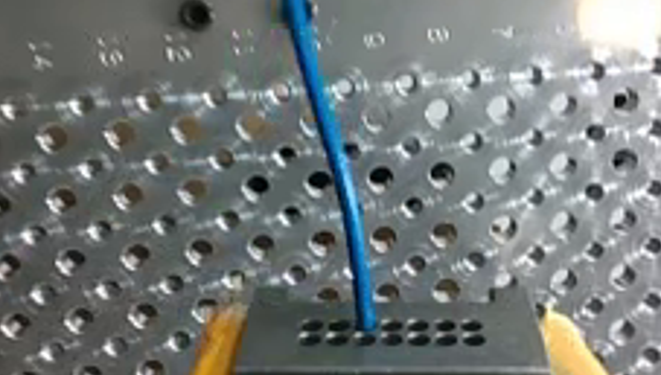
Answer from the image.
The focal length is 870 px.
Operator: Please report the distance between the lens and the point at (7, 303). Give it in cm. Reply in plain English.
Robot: The camera sees the point at (7, 303) at a depth of 28.8 centimeters.
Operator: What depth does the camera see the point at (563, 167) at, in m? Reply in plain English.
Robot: The estimated depth of the point at (563, 167) from the camera is 0.286 meters.
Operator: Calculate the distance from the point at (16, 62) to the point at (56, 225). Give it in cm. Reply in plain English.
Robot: The distance of the point at (16, 62) from the point at (56, 225) is about 5.1 centimeters.
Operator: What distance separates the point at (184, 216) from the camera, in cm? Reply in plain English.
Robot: The distance from the camera to the point at (184, 216) is 28.3 centimeters.
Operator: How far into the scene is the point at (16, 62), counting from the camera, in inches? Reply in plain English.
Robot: The camera sees the point at (16, 62) at a depth of 10.7 inches.
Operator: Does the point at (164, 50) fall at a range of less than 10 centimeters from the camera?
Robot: no
